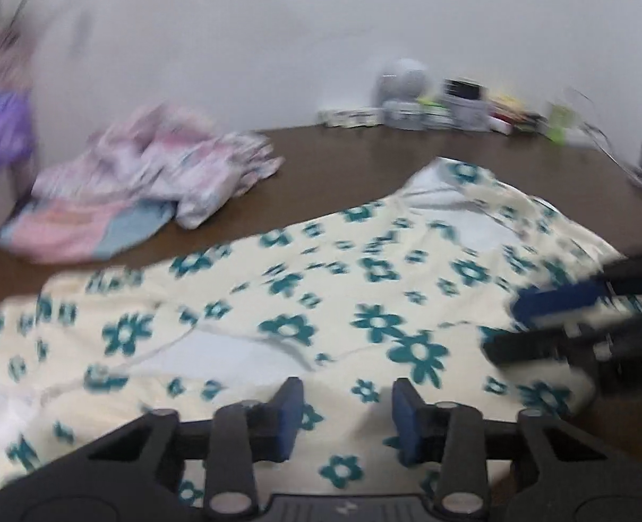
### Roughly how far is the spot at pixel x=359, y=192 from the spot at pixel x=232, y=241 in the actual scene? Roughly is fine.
approximately 6 inches

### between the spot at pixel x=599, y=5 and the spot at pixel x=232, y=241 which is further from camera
the spot at pixel x=599, y=5

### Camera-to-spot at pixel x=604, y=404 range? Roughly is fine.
approximately 7 inches

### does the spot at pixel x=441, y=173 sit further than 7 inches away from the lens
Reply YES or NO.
YES

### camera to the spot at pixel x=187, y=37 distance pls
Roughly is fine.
approximately 21 inches

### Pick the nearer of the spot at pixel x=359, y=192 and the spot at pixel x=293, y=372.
the spot at pixel x=293, y=372

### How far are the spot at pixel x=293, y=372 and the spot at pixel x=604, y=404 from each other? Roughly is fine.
approximately 7 inches

